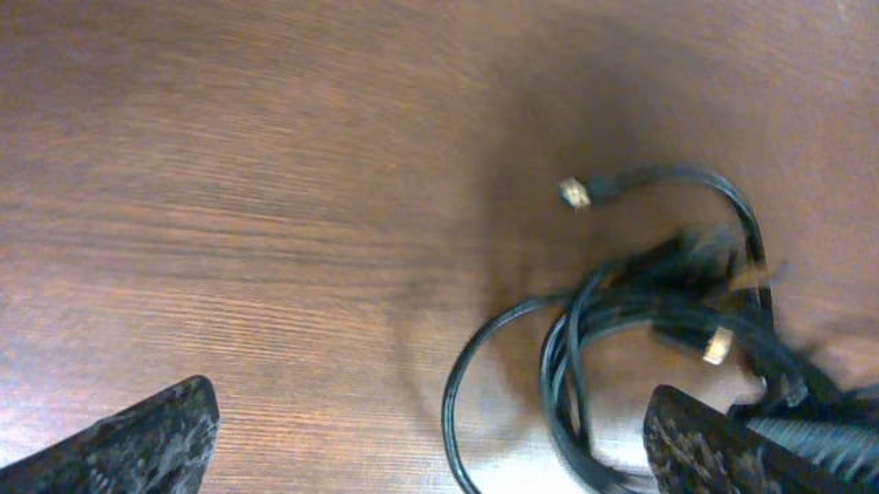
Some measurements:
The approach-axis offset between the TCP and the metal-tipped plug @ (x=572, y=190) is 6.3 in.
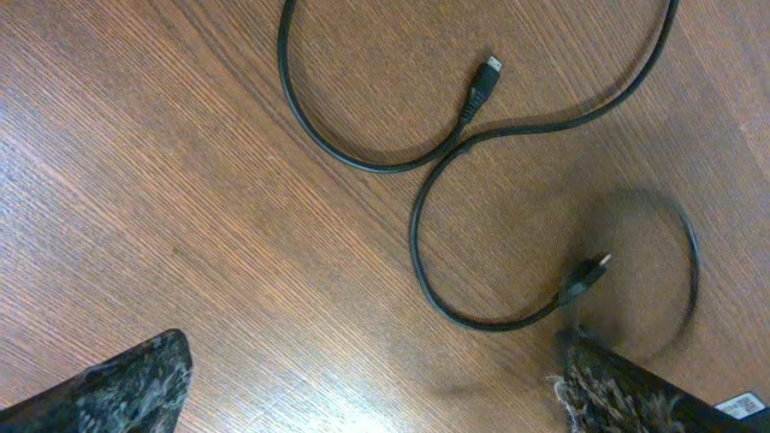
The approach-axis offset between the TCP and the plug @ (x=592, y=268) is 7.3 in.
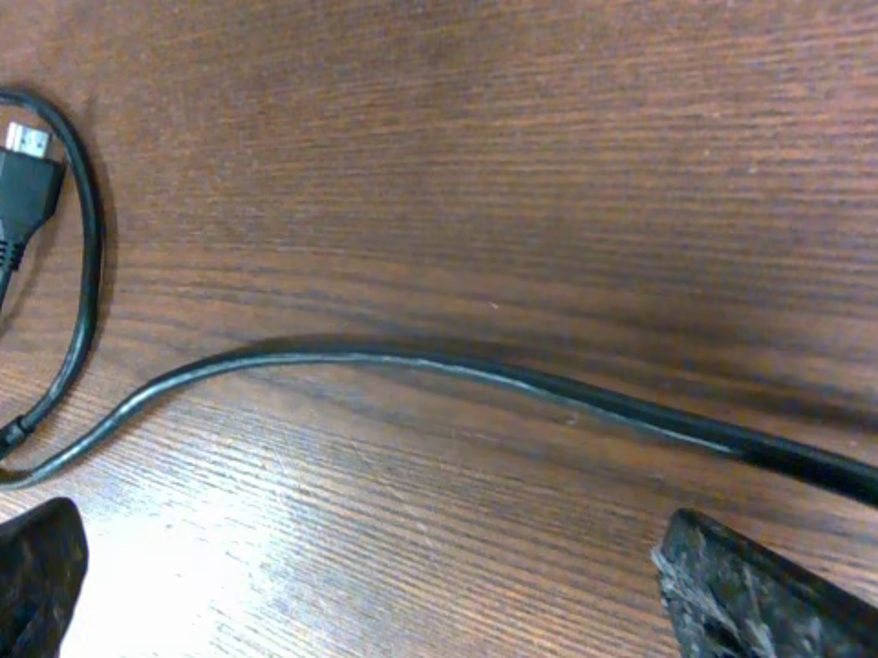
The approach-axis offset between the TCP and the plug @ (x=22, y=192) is 5.5 in.
